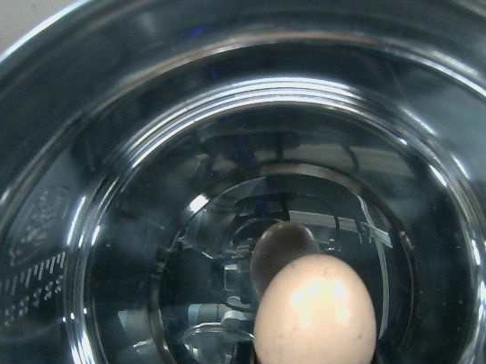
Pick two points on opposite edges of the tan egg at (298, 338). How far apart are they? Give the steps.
Actual span ≈ 4.0 cm
Edges: (254, 338), (375, 338)
Span in pixels = 375 - 254 = 121 px
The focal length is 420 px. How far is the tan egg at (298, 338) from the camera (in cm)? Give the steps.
Distance = focal length * actual span / span in pixels = 420 * 4.0 / 121 = 13.9 cm
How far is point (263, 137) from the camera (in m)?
0.196
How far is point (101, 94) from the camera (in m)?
0.133
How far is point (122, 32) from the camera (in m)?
0.117
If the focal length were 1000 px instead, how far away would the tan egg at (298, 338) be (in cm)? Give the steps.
Distance = focal length * actual span / span in pixels = 1000 * 4.0 / 121 = 33.1 cm
